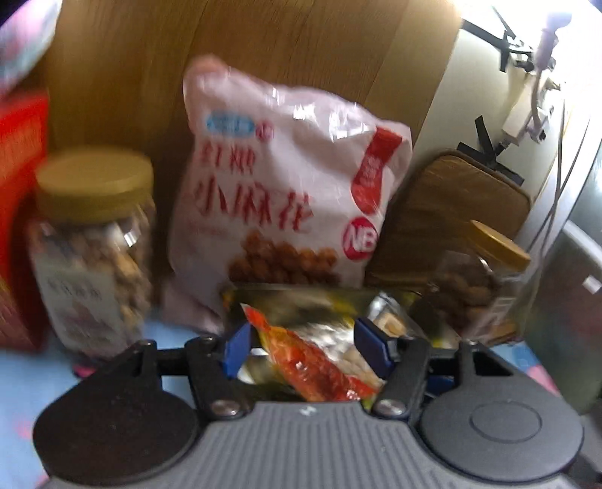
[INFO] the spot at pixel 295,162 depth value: 21 centimeters.
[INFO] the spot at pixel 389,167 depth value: 28 centimeters.
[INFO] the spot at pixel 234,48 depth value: 19 centimeters.
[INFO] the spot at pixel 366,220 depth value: 26 centimeters.
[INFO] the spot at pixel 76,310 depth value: 14 centimeters.
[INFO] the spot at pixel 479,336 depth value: 29 centimeters.
